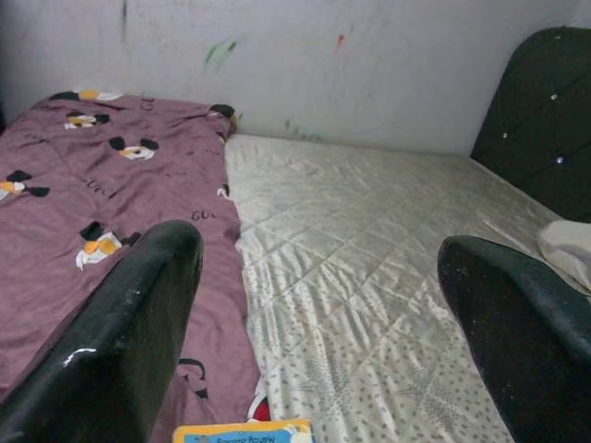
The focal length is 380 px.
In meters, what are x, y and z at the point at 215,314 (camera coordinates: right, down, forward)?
(-0.127, 0.146, 0.578)

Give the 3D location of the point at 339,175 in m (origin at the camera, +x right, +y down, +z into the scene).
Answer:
(0.138, -0.146, 1.251)

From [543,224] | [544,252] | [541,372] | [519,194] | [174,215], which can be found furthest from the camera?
[519,194]

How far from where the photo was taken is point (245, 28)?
4.233ft

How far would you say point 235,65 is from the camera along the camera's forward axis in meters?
1.339

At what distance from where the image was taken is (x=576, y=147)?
1226 mm

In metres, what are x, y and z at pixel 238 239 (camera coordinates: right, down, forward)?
(-0.129, 0.043, 0.821)

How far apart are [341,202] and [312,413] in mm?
660

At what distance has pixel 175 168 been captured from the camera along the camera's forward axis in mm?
1021

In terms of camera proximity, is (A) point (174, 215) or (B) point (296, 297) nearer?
(B) point (296, 297)

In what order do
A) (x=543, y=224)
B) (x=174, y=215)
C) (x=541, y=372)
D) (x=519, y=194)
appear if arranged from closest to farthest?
(x=541, y=372)
(x=174, y=215)
(x=543, y=224)
(x=519, y=194)

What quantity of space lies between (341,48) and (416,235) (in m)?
0.801

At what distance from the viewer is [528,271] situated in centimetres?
7.2

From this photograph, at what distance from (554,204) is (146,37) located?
1495mm

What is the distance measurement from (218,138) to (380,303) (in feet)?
2.681

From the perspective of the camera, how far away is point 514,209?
1.278 m

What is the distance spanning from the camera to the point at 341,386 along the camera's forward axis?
543 mm

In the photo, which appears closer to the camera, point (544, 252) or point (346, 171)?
point (544, 252)

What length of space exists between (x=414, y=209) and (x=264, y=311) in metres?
0.650

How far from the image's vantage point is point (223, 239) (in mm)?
752

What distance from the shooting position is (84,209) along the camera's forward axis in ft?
2.593

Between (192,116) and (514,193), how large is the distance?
120.9cm
